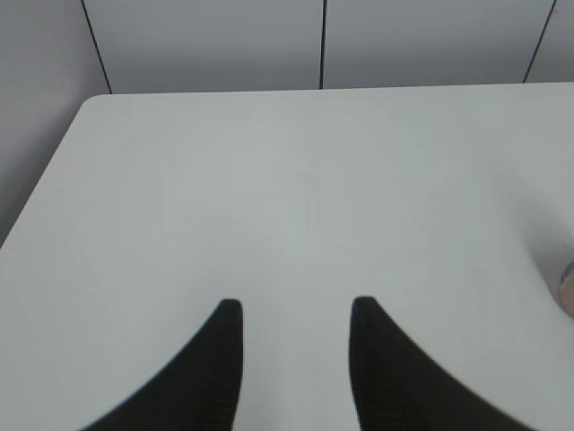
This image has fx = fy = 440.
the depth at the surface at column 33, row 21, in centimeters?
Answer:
Its depth is about 59.5 centimetres.
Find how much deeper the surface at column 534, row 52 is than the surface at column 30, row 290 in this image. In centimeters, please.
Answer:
By about 31.7 centimetres.
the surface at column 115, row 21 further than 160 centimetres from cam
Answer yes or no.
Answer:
no
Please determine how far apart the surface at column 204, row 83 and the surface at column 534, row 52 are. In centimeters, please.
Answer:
Somewhere around 57.2 centimetres.
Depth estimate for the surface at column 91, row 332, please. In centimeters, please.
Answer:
About 40.2 centimetres from the camera.
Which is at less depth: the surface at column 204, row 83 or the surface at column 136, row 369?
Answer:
The surface at column 136, row 369 is closest.
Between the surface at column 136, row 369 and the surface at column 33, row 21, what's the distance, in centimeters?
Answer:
Around 48.8 centimetres, point to point.
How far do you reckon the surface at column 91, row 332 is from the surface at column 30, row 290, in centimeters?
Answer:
I get 8.9 centimetres.
